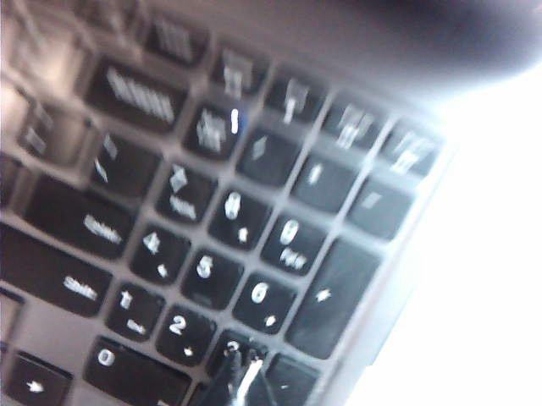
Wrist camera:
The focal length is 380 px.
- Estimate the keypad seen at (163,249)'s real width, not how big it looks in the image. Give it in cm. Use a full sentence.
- The true width of the keypad seen at (163,249) is 1.2 cm.
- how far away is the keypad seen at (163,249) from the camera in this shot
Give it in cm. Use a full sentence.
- The keypad seen at (163,249) is at a depth of 10.1 cm.
